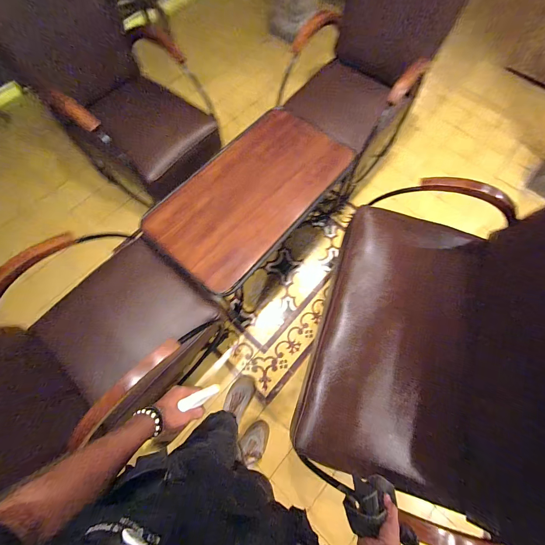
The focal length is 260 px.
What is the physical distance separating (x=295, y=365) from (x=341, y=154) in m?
1.02

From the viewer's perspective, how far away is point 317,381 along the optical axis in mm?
936

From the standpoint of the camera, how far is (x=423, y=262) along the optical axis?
42.80 inches

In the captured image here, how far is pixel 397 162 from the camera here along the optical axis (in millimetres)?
1824

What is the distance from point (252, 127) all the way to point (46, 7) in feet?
2.72

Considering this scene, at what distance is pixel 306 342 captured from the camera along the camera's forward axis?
135.4 cm

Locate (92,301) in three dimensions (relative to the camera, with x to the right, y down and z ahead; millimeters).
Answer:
(-728, 116, 1069)

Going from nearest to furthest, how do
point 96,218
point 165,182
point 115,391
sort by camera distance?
point 115,391 < point 165,182 < point 96,218

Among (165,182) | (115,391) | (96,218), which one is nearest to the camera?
(115,391)

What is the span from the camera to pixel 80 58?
1.05 m

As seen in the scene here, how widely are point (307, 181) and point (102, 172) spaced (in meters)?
1.32

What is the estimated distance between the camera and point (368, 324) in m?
0.99

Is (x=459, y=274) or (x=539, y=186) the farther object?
(x=539, y=186)

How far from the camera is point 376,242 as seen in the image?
3.501ft

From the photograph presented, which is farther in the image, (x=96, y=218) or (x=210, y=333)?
(x=96, y=218)

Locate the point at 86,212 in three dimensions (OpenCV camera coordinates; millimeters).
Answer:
(-1140, -368, 1618)

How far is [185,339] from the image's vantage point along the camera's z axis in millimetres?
805

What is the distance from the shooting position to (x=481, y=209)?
1798mm

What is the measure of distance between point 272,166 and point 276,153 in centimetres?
7.2

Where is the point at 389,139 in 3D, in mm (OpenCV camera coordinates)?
(714, -810, 1613)

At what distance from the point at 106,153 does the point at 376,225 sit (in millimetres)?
1627

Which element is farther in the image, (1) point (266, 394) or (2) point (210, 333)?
(1) point (266, 394)

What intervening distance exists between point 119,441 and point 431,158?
2.21 m
